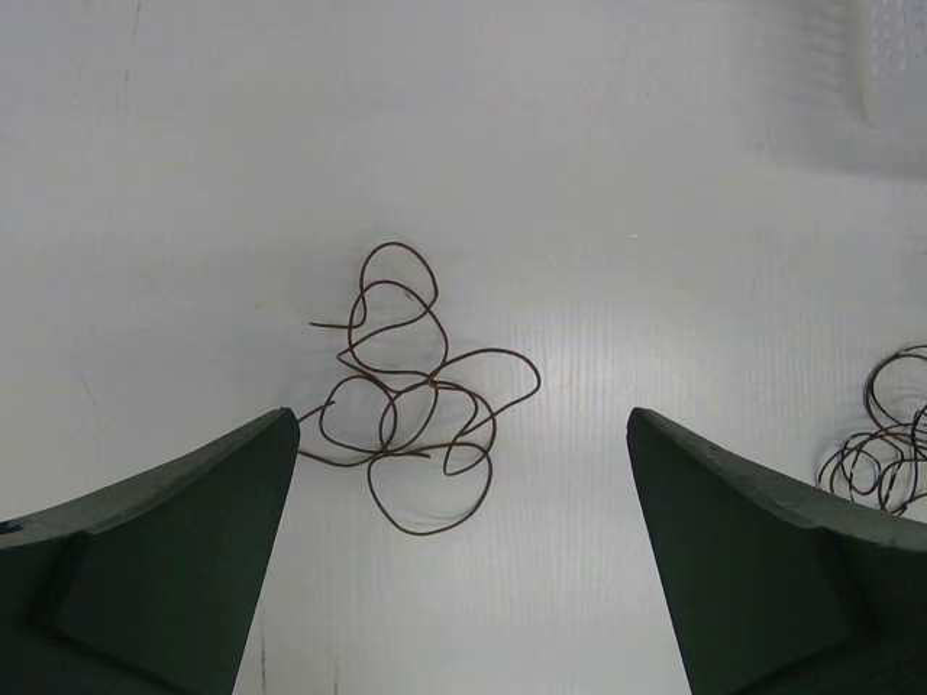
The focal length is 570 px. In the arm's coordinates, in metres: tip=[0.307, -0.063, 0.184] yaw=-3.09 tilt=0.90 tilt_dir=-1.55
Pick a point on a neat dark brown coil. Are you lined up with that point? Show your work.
Neat dark brown coil: pixel (474, 437)
Where the gripper would land, going straight down: (451, 389)
Gap right in the image ≈ 0.014 m
Gap up in the image ≈ -0.028 m
Image right, in the arm's axes = (cos(yaw), sin(yaw)) = (cos(-3.09), sin(-3.09)) = (-0.999, -0.052)
Image up, in the arm's axes = (-sin(yaw), cos(yaw)) = (0.052, -0.999)
Move = gap right × image right + gap up × image up = 0.014 × (-0.999, -0.052) + (-0.028) × (0.052, -0.999) = (-0.015, 0.027) m
Goal = tip + move = (0.307, -0.063) + (-0.015, 0.027) = (0.292, -0.036) m
Distance to move = √((-0.015)² + 0.027²) = 0.031 m
Lined up (within 0.02 m)? 0.031 ≥ 0.02, so no
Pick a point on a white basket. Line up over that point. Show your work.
White basket: pixel (900, 80)
Where the gripper would land, going straight down: (451, 389)
Gap right in the image ≈ 0.264 m
Gap up in the image ≈ 0.183 m
Image right, in the arm's axes = (cos(yaw), sin(yaw)) = (cos(-3.09), sin(-3.09)) = (-0.999, -0.052)
Image up, in the arm's axes = (-sin(yaw), cos(yaw)) = (0.052, -0.999)
Move = gap right × image right + gap up × image up = 0.264 × (-0.999, -0.052) + 0.183 × (0.052, -0.999) = (-0.254, -0.197) m
Goal = tip + move = (0.307, -0.063) + (-0.254, -0.197) = (0.053, -0.260) m
Distance to move = √((-0.254)² + (-0.197)²) = 0.321 m
Lined up to begin with (within 0.02 m)? 0.321 ≥ 0.02, so no
